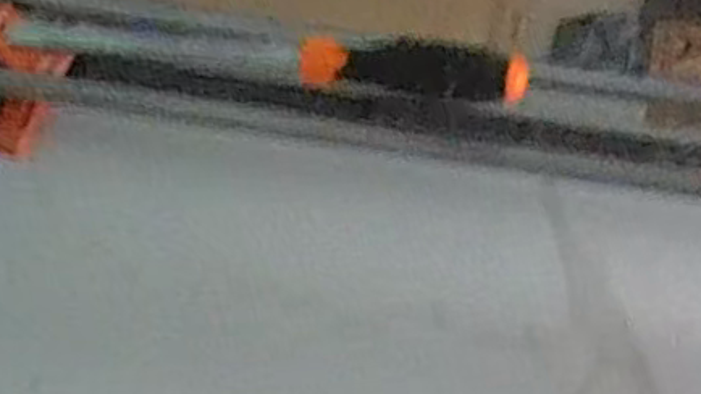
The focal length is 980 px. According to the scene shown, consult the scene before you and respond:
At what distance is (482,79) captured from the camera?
0.495 meters

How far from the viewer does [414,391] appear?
0.532 m

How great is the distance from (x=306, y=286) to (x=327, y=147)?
0.076 meters

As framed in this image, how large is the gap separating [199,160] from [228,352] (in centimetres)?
10.4

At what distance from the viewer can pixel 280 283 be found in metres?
0.545

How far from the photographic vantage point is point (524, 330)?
526 millimetres

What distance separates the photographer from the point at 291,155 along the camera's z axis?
541 millimetres

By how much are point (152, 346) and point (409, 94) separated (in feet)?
0.624

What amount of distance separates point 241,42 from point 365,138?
0.083 meters

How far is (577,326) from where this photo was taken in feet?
1.709

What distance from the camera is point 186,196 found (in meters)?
0.549

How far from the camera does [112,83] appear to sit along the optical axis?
0.562 meters

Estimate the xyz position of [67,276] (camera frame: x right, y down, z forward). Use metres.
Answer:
(-0.146, 0.041, 0.545)

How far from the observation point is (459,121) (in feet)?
1.683

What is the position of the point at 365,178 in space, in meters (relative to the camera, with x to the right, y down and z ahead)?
(0.009, -0.010, 0.532)

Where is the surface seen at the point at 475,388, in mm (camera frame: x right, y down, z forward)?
(67, 102, 529)

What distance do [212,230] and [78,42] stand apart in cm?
12.6

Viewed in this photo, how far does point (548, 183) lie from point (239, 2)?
1.261 feet
